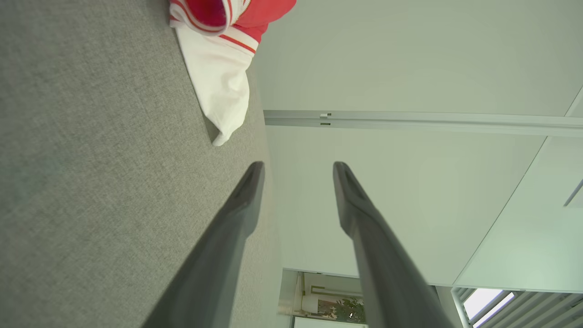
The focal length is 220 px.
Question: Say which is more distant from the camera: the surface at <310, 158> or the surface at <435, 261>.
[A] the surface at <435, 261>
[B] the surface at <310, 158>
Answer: [A]

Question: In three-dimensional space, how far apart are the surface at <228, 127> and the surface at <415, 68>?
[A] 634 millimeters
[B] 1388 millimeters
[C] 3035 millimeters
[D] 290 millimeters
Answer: [A]

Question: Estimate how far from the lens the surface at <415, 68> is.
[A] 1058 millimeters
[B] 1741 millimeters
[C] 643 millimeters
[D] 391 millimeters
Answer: [C]

